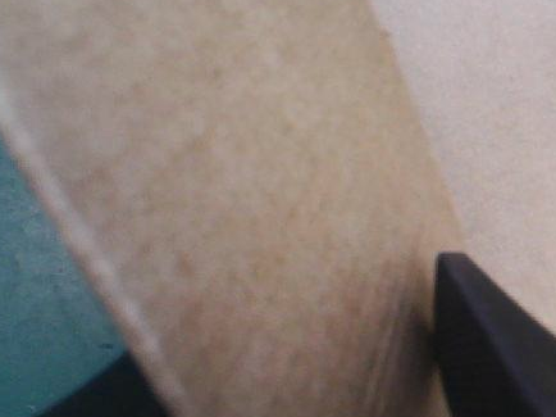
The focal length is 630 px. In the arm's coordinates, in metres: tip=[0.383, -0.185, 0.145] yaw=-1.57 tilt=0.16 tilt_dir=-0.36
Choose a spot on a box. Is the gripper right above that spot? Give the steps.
Box: at (250, 157)
Spot straight below the gripper: (341, 304)
Offset right in the image: about -0.014 m
Offset up in the image: about 0.036 m
Image right, in the arm's axes = (cos(yaw), sin(yaw)) = (cos(-1.57), sin(-1.57)) = (0.001, -1.000)
Image up, in the arm's axes = (-sin(yaw), cos(yaw)) = (1.000, 0.001)
Move = offset right * image right + offset up * image up = -0.014 * (0.001, -1.000) + 0.036 * (1.000, 0.001) = (0.036, 0.014) m
Target = tip + move = (0.383, -0.185) + (0.036, 0.014) = (0.419, -0.171) m
Distance to move = sqrt(0.036^2 + 0.014^2) = 0.039 m
Lined up (within 0.02 m)? 0.039 >= 0.02, so no
